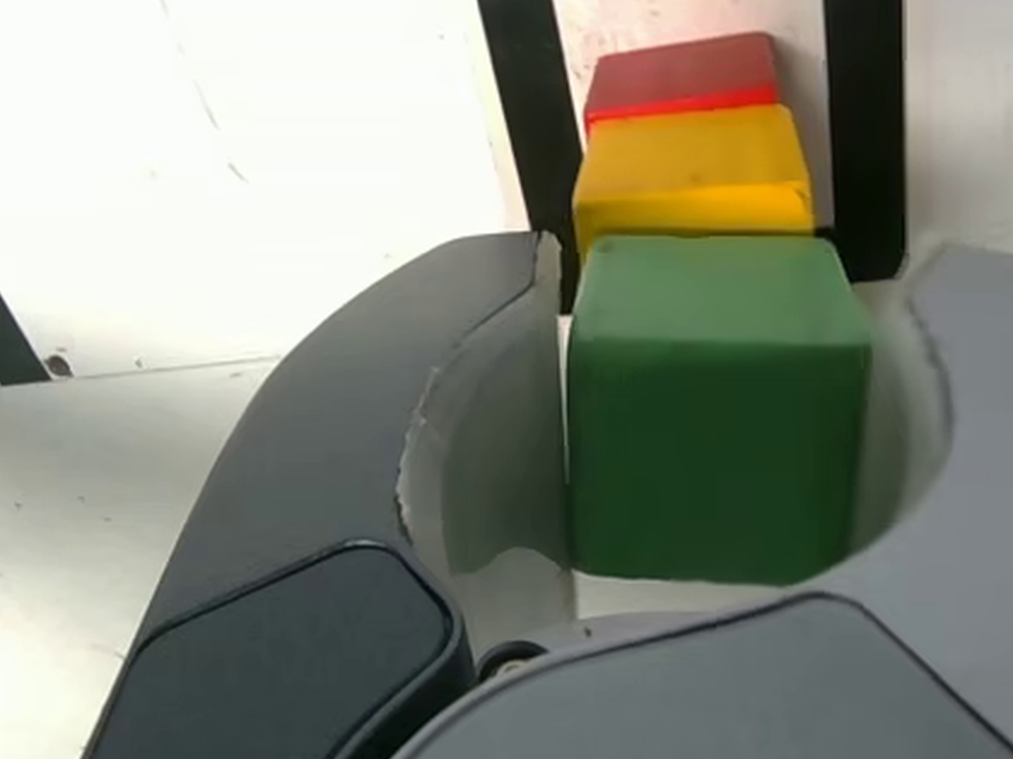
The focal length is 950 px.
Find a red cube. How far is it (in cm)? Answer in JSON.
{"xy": [681, 75], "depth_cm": 20.5}
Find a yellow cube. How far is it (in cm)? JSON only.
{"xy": [695, 179], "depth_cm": 16.4}
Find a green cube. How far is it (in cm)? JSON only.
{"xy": [710, 403], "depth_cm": 11.9}
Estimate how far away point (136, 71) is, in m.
0.24
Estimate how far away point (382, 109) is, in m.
0.24
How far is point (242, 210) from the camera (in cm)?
26.4
